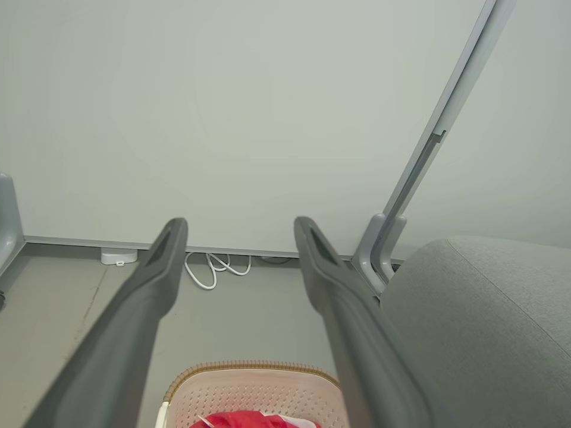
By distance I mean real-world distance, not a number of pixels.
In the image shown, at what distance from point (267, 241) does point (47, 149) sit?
57.1cm

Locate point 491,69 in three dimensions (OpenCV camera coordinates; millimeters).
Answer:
(490, -347, 724)

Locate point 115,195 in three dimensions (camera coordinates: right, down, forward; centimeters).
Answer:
(-39.6, -4.2, 63.4)

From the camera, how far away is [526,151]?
0.89 meters

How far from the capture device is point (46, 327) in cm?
53.9

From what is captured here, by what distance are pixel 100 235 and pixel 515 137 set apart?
113.8 cm

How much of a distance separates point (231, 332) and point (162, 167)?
1.359 ft

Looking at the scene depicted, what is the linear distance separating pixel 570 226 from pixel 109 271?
5.079 ft

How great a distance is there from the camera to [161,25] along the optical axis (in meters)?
0.49

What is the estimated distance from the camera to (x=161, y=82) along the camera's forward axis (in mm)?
540

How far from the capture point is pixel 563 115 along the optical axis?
0.84 m

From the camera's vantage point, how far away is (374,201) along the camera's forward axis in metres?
0.85

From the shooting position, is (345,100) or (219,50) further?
(345,100)

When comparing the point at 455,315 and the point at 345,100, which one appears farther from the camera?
the point at 345,100

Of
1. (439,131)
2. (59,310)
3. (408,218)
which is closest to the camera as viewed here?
(59,310)

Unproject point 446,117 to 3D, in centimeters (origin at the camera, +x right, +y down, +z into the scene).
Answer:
(40.7, -24.4, 77.2)

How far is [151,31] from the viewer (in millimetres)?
492

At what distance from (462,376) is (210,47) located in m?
0.73

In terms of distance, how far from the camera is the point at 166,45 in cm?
51.1

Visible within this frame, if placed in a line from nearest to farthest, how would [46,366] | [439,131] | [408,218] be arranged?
[46,366]
[439,131]
[408,218]

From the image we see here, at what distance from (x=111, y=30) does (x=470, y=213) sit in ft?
3.54

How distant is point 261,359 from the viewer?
25.29 inches

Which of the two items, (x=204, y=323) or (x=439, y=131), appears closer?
(x=204, y=323)
